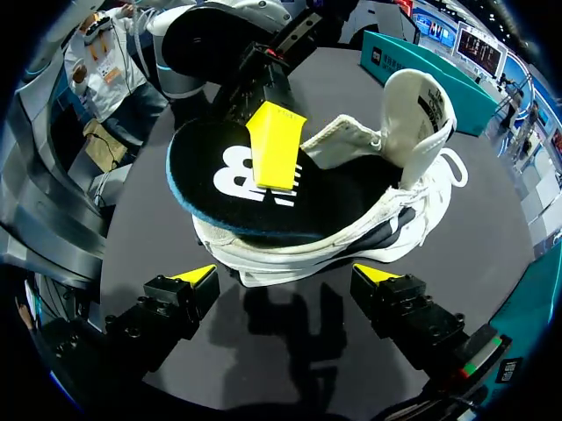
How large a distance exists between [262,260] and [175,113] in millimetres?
445

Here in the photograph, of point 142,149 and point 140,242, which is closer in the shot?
point 140,242

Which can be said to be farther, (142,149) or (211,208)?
(142,149)

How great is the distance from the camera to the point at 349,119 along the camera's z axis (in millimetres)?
112

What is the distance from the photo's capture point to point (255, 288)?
0.574 feet

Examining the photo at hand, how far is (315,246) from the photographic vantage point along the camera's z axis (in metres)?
0.107

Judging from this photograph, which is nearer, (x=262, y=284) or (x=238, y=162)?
(x=238, y=162)

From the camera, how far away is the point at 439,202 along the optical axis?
143mm

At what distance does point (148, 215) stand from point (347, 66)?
0.664 m

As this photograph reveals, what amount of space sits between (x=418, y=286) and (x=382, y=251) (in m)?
0.104

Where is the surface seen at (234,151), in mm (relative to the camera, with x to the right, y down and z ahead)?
(-23, -24, 82)

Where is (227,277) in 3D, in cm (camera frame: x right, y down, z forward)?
(-6.1, 8.1, 18.1)

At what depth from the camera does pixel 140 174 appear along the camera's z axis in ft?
0.889

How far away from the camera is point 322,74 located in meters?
0.418

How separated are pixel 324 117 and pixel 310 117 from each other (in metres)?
0.026

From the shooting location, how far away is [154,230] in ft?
0.697

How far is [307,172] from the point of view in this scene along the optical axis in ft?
0.360

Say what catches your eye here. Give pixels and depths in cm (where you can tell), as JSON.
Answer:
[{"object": "insole", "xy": [224, 188], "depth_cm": 7.3}, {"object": "shoe", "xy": [386, 220]}]
